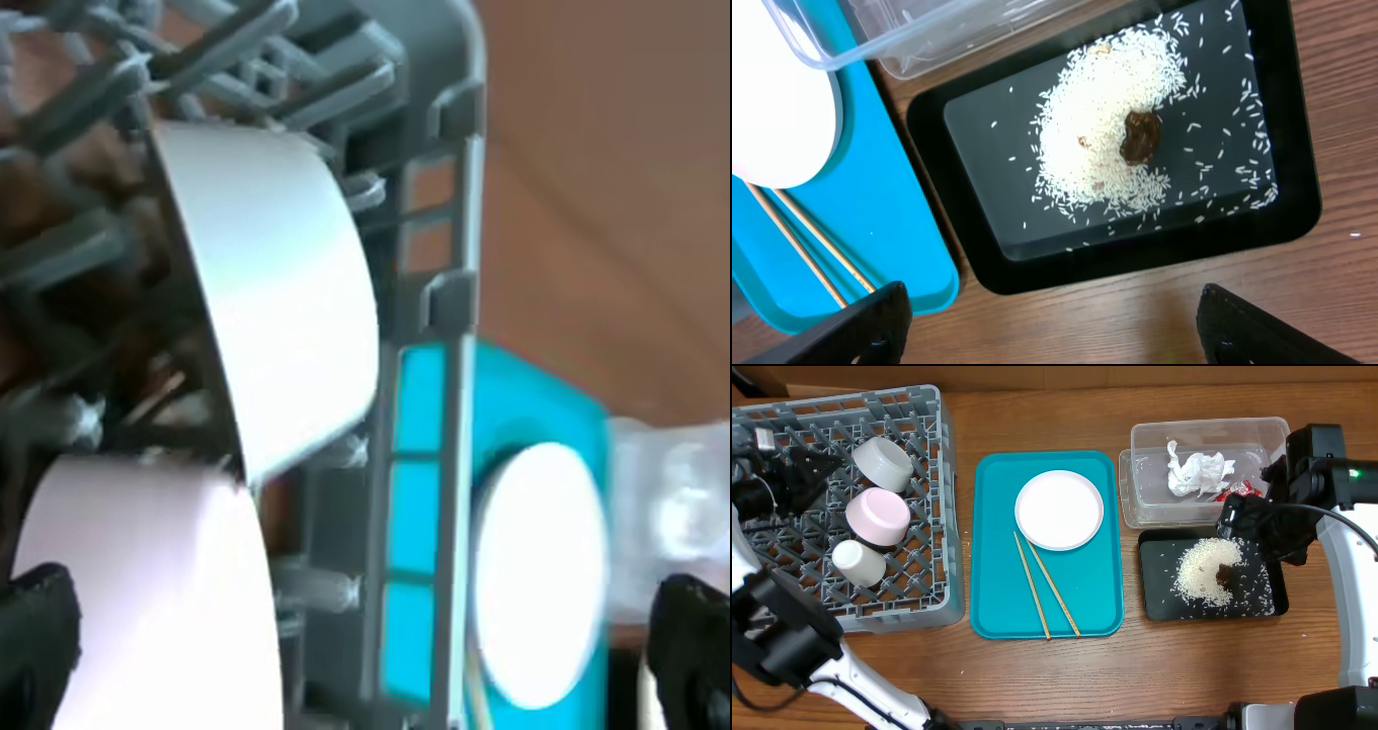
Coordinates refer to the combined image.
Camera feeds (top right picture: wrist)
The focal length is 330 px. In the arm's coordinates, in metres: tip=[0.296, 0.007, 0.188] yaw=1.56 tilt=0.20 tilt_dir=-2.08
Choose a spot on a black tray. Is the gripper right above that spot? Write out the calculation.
Black tray: pixel (1136, 258)
Spot straight below the gripper: (1094, 150)
Offset right in the picture ≈ 0.041 m
Offset up in the picture ≈ -0.093 m
Picture right, in the arm's axes = (cos(yaw), sin(yaw)) = (cos(1.56), sin(1.56)) = (0.011, 1.000)
Picture up, in the arm's axes = (-sin(yaw), cos(yaw)) = (-1.000, 0.011)
Move = offset right × picture right + offset up × picture up = 0.041 × (0.011, 1.000) + (-0.093) × (-1.000, 0.011) = (0.093, 0.040) m
Target = tip + move = (0.296, 0.007) + (0.093, 0.040) = (0.389, 0.047) m
Length of the move = √(0.093² + 0.040²) = 0.101 m
Lined up (within 0.02 m)? 0.101 ≥ 0.02, so no
